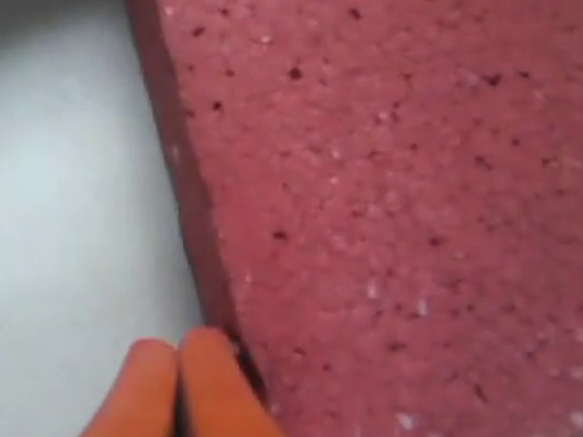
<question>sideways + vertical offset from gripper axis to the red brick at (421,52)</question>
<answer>You'd move 1.5 in to the right and 1.9 in up.</answer>
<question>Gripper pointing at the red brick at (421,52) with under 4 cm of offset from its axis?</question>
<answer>No</answer>
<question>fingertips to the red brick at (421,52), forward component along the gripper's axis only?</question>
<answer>The red brick at (421,52): 1.0 in.</answer>
